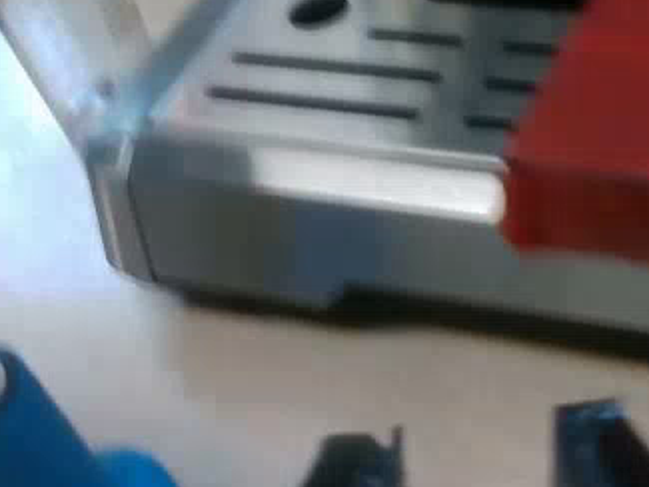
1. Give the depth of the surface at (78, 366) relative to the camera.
Depth: 14.5 inches.
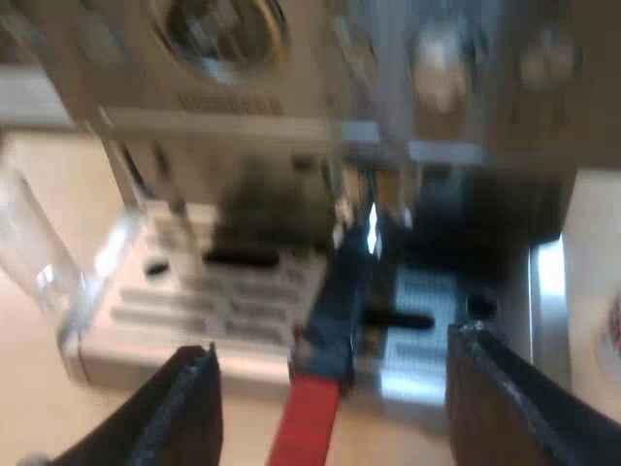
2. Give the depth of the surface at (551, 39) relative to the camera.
Depth: 6.9 inches.
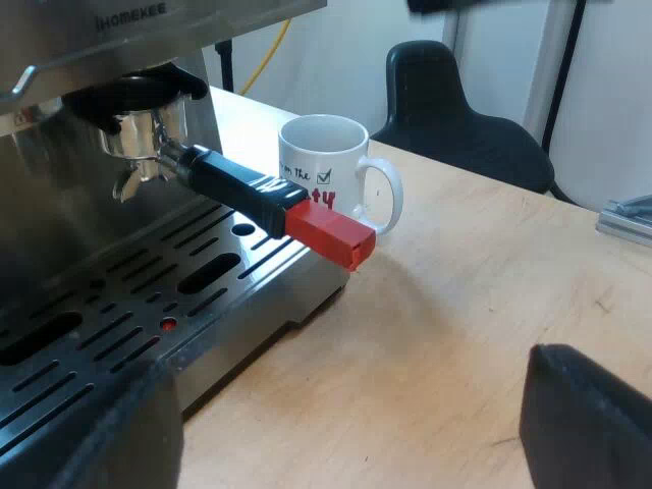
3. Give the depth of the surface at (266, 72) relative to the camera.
Depth: 72.1 inches.
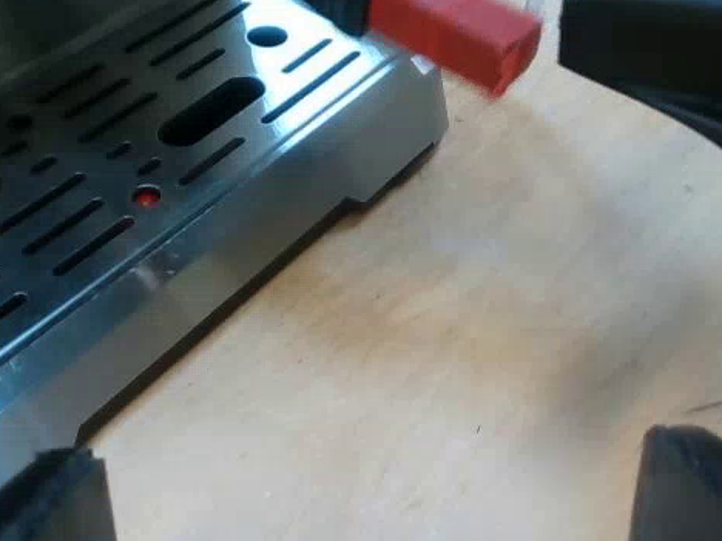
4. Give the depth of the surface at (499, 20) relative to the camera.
Depth: 10.0 inches.
